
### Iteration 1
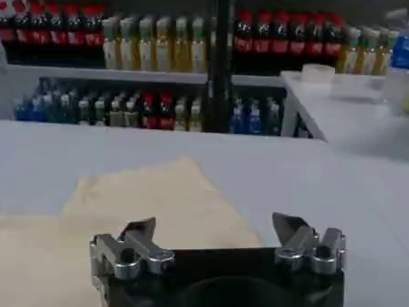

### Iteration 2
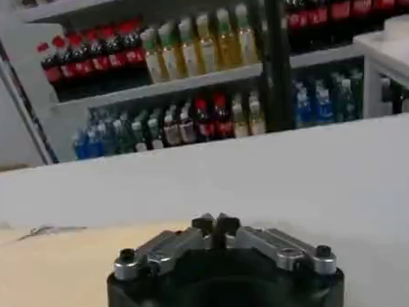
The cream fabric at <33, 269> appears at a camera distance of 28.0cm.
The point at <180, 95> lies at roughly 139.8cm from the camera.
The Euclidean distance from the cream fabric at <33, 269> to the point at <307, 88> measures 117.9cm.
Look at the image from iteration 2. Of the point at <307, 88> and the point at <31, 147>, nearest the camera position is the point at <307, 88>.
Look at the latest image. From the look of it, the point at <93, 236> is 30.3cm from the camera.
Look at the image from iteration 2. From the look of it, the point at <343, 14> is 102.6cm from the camera.
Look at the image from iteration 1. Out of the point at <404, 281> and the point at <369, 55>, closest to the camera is the point at <404, 281>.
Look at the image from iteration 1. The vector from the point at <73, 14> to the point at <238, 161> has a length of 110.6cm.
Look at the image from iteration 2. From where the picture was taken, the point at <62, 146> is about 147.3cm away.
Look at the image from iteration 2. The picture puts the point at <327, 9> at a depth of 103.1cm.
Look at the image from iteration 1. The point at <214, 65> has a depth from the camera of 114.8cm.
